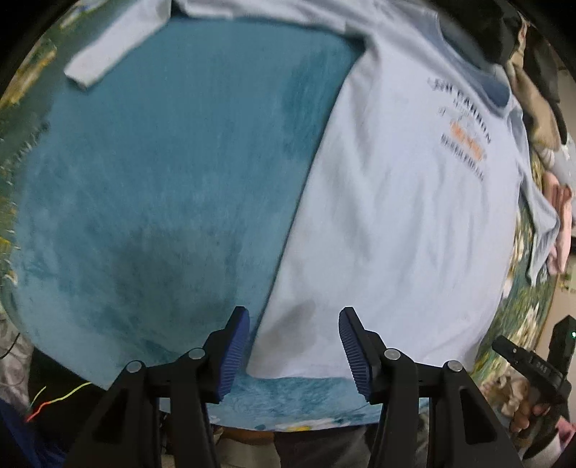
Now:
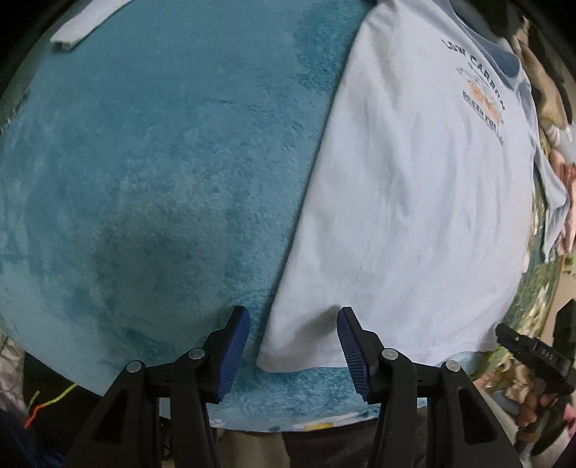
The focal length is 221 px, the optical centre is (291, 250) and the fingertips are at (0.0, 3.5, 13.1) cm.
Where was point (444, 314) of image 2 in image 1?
[407, 341]
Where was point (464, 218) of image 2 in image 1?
[429, 257]
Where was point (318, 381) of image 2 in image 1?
[295, 388]
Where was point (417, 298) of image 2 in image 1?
[381, 327]
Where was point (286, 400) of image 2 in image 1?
[270, 402]
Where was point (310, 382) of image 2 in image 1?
[288, 388]
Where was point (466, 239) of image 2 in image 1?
[432, 274]
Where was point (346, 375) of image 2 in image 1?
[319, 384]
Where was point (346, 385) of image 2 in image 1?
[320, 392]
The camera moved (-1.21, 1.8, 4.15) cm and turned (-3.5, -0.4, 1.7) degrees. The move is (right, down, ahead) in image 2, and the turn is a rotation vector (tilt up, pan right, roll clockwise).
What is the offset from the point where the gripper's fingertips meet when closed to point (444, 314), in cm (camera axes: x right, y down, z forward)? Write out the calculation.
In image 1: (407, 341)
Lens distortion: too large to triangulate
Estimated depth ≈ 15.4 cm
Right of the camera ≈ 13.4 cm
Down from the camera ≈ 5.6 cm
Offset = (right, down, depth) - fingertips = (13.4, 5.6, 15.4) - (0.0, 3.5, 13.1) = (13.4, 2.1, 2.3) cm
If I closed now, would that point be between the fingertips? no
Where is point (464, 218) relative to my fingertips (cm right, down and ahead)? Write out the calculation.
In image 1: (429, 257)
Lens distortion: too large to triangulate
Estimated depth ≈ 13.8 cm
Right of the camera ≈ 14.0 cm
Down from the camera ≈ -2.6 cm
Offset = (right, down, depth) - fingertips = (14.0, -2.6, 13.8) - (0.0, 3.5, 13.1) = (14.0, -6.1, 0.7) cm
If I closed now, would that point be between the fingertips? no
